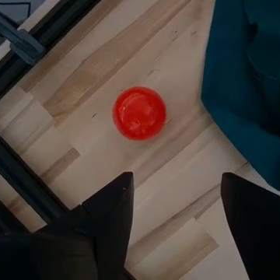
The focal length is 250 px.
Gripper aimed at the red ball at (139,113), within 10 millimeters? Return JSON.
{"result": false}
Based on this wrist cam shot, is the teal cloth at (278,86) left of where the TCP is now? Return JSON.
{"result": false}
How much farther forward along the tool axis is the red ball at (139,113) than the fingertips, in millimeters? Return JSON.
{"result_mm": 143}
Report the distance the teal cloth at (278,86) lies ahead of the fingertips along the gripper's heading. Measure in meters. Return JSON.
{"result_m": 0.159}
